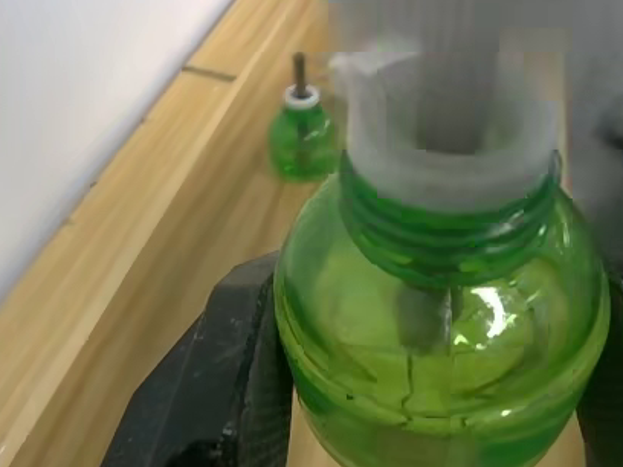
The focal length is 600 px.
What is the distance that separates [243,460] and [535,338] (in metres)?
0.034

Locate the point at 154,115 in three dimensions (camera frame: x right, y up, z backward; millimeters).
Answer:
(-110, 84, -441)

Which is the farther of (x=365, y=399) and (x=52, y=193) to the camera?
(x=52, y=193)

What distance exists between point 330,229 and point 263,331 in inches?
0.58

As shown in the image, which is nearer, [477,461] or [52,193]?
[477,461]

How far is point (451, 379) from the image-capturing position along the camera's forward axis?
64 millimetres

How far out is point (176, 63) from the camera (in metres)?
0.486

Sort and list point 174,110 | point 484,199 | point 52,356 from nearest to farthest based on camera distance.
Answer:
point 484,199 → point 52,356 → point 174,110

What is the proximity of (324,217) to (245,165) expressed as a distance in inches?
12.90

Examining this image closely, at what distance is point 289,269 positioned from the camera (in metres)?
0.075

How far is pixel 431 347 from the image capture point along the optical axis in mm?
64

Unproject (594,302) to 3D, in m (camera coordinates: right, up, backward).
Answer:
(0.034, -0.008, -0.069)

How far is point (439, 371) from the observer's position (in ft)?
0.211

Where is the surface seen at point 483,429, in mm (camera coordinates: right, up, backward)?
(19, -22, -65)

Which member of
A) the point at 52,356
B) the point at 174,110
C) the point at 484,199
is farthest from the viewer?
the point at 174,110

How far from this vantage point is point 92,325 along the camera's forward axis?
0.315m

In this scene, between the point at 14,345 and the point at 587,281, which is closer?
the point at 587,281

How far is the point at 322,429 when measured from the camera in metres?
0.078

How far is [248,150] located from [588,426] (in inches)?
13.57

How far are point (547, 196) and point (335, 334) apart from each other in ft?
0.091

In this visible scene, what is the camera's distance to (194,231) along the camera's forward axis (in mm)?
356

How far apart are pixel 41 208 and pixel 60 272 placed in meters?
0.047

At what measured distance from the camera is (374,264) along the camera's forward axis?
6.6 cm
